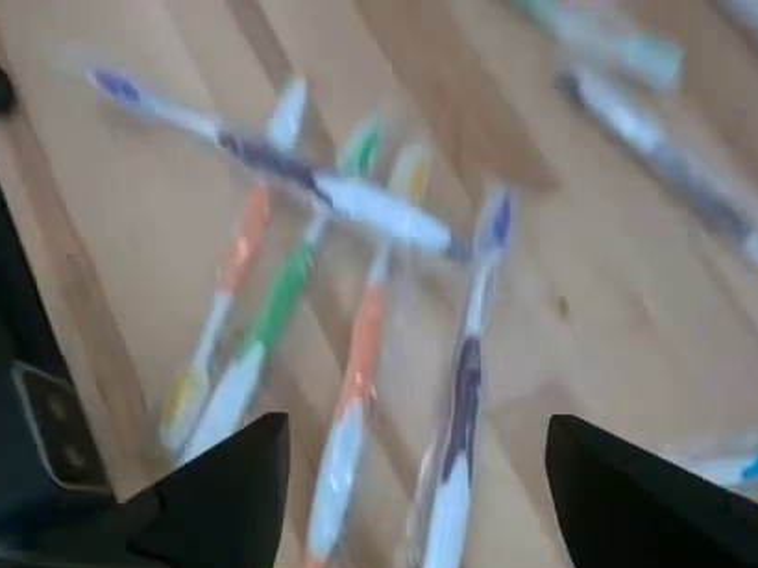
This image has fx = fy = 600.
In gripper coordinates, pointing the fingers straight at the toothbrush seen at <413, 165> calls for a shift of 0.012 metres to the right and 0.032 metres up.
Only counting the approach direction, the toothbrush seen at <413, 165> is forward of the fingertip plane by 0.189 metres.
